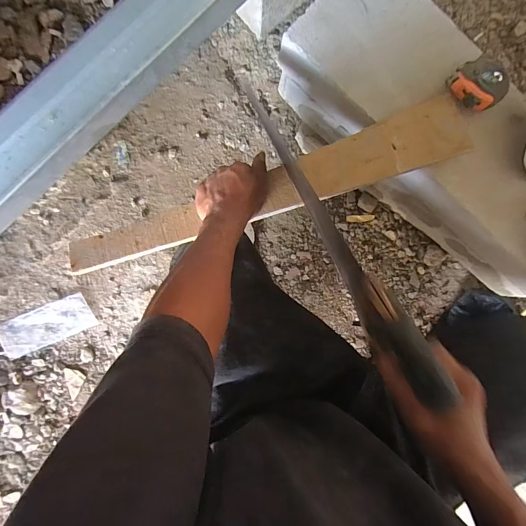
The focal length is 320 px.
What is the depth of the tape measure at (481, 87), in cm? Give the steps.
Opposite edges: (456, 102), (504, 68)
Actual span ≈ 8.6 cm
Span in the image = √((504 - 456)² + (102 - 68)²) = 59 px
Distance = focal length × actual span / span in the image = 320 × 8.6 / 59 = 46.6 cm
